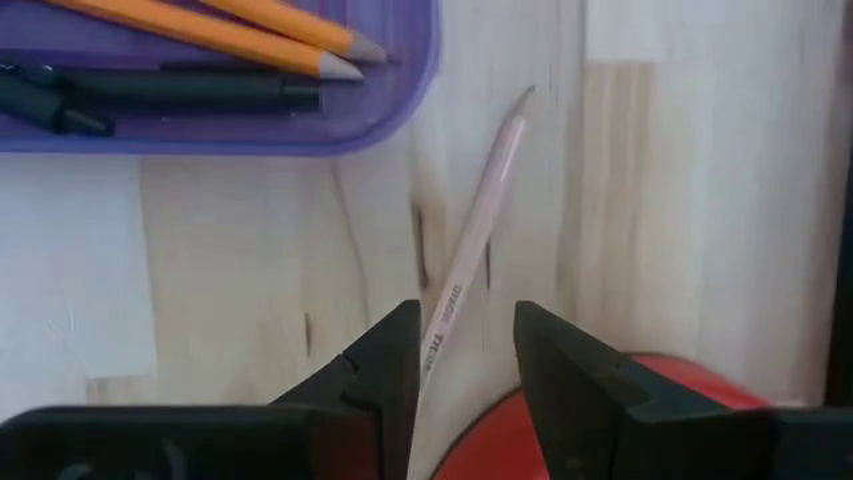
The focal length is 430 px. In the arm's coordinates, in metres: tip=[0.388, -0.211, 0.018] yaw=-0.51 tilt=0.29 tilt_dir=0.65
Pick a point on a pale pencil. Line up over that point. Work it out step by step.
Pale pencil: pixel (473, 240)
Where the gripper would land: (453, 293)
Gap right in the picture ≈ 0.005 m
Gap up in the picture ≈ 0.017 m
Picture right, in the arm's axes = (cos(yaw), sin(yaw)) = (cos(-0.51), sin(-0.51)) = (0.873, -0.488)
Picture up, in the arm's axes = (-sin(yaw), cos(yaw)) = (0.488, 0.873)
Move = gap right × picture right + gap up × picture up = 0.005 × (0.873, -0.488) + 0.017 × (0.488, 0.873) = (0.013, 0.012) m
Goal = tip + move = (0.388, -0.211) + (0.013, 0.012) = (0.401, -0.199) m
Length of the move = √(0.013² + 0.012²) = 0.018 m
Already lined up (within 0.02 m)? 0.018 < 0.02, so yes
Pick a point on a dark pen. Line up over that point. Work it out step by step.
Dark pen: pixel (187, 91)
Where the gripper would land: (453, 293)
Gap right in the picture ≈ -0.073 m
Gap up in the picture ≈ 0.057 m
Picture right, in the arm's axes = (cos(yaw), sin(yaw)) = (cos(-0.51), sin(-0.51)) = (0.873, -0.488)
Picture up, in the arm's axes = (-sin(yaw), cos(yaw)) = (0.488, 0.873)
Move = gap right × picture right + gap up × picture up = -0.073 × (0.873, -0.488) + 0.057 × (0.488, 0.873) = (-0.036, 0.085) m
Goal = tip + move = (0.388, -0.211) + (-0.036, 0.085) = (0.352, -0.126) m
Length of the move = √((-0.036)² + 0.085²) = 0.092 m
Already lined up (within 0.02 m)? 0.092 ≥ 0.02, so no
